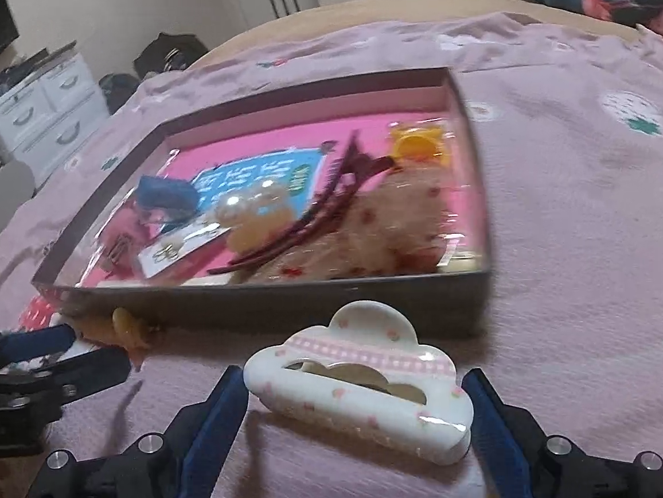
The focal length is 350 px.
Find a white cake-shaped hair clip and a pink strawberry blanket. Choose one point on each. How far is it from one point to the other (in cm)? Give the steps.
White cake-shaped hair clip: at (362, 376), depth ≈ 10.9 cm
Pink strawberry blanket: at (652, 313), depth ≈ 11.4 cm
Offset in the image plane ≈ 13.0 cm
Depth offset = 11.4 − 10.9 = 0.5 cm
Straight-line distance = √(offset in the image plane² + depth offset²) = √(13.0² + 0.5²) = 13.0 cm
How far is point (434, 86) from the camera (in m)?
0.26
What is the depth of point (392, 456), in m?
0.11
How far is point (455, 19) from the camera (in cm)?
58.1
